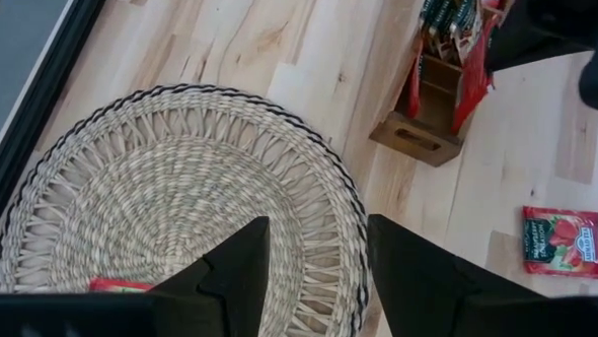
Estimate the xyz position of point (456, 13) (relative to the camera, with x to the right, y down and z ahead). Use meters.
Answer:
(0.144, -0.141, 0.303)

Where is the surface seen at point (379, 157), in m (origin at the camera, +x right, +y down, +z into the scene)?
(0.083, -0.011, 0.341)

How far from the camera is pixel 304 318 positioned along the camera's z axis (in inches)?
11.79

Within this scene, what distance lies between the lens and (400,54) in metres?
0.37

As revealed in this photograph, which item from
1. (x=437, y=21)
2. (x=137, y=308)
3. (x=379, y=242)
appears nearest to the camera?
(x=137, y=308)

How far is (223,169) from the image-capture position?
332 mm

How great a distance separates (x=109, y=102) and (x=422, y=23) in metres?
0.33

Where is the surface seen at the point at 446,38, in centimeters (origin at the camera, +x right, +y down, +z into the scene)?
(13.8, -12.2, 31.2)

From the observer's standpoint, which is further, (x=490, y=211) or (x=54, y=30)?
(x=54, y=30)

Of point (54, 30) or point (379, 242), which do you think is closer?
point (379, 242)

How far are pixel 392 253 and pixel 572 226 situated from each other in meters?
0.34

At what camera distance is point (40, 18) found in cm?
36.4

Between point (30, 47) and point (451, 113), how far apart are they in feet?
1.52

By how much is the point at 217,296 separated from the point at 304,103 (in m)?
0.31

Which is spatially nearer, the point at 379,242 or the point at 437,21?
the point at 379,242

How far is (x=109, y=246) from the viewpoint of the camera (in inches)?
12.27

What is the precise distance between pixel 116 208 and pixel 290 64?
9.31 inches

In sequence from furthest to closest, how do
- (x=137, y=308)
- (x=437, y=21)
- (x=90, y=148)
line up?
(x=90, y=148) → (x=437, y=21) → (x=137, y=308)

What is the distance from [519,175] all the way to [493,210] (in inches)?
1.90

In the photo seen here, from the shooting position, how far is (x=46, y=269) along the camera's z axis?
0.31 metres

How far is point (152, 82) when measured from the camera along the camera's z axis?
359 mm

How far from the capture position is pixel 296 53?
36.9cm

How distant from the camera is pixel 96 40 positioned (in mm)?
371
